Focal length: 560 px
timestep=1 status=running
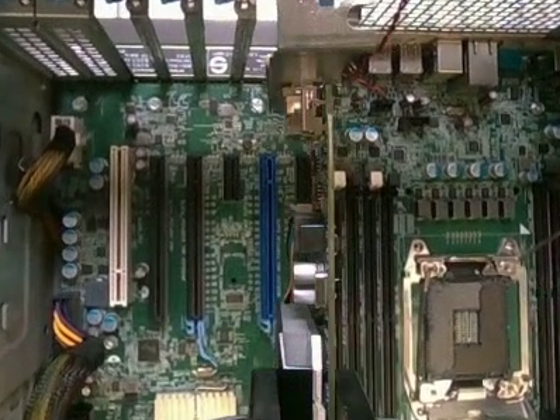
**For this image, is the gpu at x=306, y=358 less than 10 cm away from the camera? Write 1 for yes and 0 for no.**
0

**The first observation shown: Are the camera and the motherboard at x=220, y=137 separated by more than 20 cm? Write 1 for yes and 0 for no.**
1

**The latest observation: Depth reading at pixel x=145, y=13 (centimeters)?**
20.4 cm

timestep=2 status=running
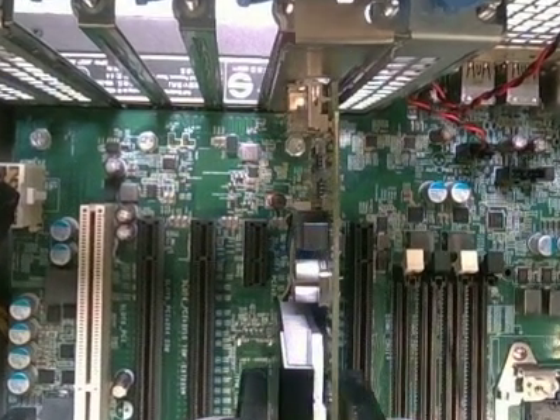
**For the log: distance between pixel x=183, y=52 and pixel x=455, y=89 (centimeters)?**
12.1 cm

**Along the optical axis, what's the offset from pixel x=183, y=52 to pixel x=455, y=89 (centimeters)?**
7.8 cm

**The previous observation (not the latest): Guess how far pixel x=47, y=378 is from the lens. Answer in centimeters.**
22.8 cm

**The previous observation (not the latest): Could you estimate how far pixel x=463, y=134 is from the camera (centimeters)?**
33.1 cm

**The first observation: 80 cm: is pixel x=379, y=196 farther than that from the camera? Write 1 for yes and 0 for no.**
0

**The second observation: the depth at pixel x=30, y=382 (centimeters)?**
21.0 cm

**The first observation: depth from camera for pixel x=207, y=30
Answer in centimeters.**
22.3 cm

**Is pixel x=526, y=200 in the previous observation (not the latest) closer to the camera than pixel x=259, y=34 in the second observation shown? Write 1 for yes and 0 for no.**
0

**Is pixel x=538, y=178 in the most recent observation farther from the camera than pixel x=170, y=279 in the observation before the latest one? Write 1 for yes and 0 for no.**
0

